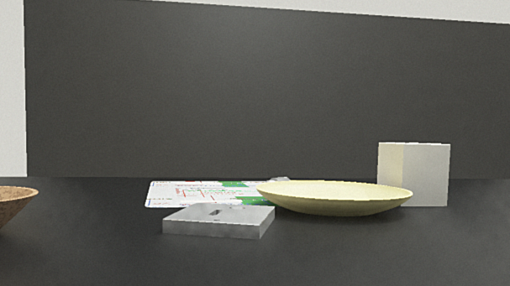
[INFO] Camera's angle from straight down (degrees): 89
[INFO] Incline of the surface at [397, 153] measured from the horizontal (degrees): 90
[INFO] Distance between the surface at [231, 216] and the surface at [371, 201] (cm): 14.4
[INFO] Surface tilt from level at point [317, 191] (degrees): 29
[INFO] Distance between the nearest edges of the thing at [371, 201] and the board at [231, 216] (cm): 1.4
